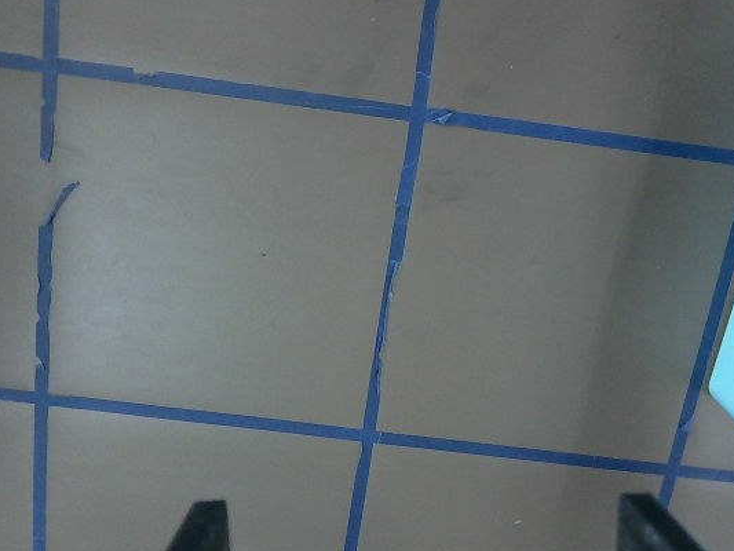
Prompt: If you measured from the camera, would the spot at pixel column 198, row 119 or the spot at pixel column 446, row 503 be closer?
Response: The spot at pixel column 198, row 119, it seems.

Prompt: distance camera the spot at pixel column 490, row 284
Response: Its depth is about 18.0 inches.

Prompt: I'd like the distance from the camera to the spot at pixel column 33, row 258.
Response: Roughly 17.8 inches from the viewpoint.

